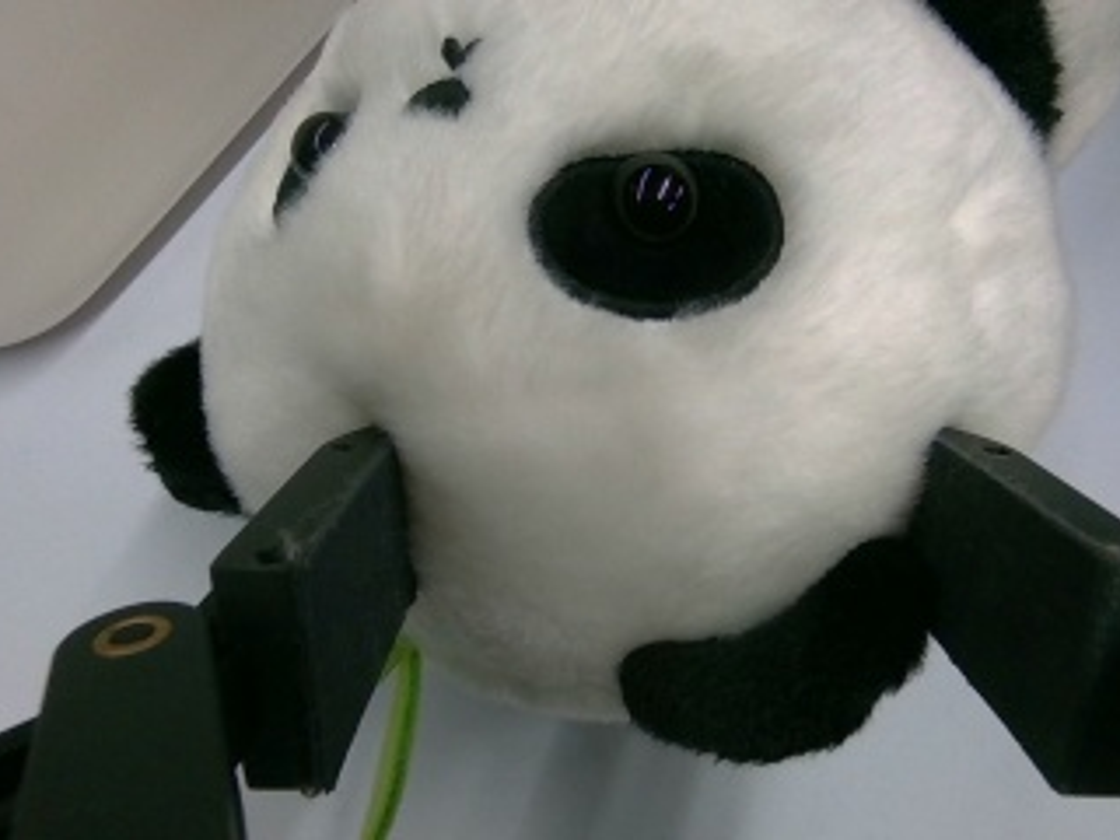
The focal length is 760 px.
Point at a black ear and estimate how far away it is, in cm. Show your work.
Location: (789, 673)
Endpoints: (768, 620), (827, 747)
Span in pixels = sqrt((827 - 768)^2 + (747 - 620)^2) = 140 px
True span ≈ 1.8 cm
Depth = focal length * true span / span in pixels = 760 * 1.8 / 140 = 9.8 cm
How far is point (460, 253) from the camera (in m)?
0.092
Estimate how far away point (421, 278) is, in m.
0.092
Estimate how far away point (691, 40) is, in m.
0.088
